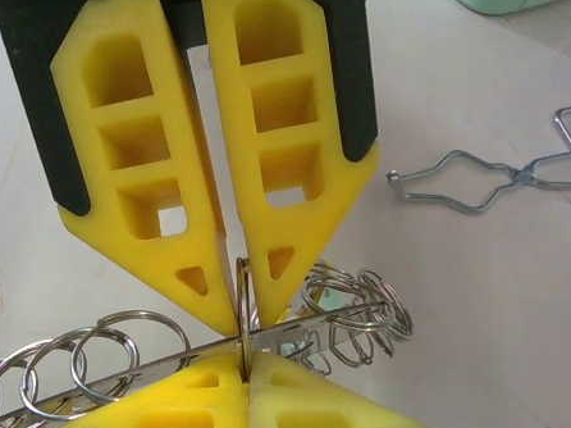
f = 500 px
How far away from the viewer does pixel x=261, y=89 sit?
roughly 83 mm
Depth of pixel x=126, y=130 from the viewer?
roughly 83 mm
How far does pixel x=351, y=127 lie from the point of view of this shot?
roughly 85 mm
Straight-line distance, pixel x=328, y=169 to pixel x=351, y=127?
roughly 8 mm
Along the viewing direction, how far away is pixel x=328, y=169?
roughly 87 mm
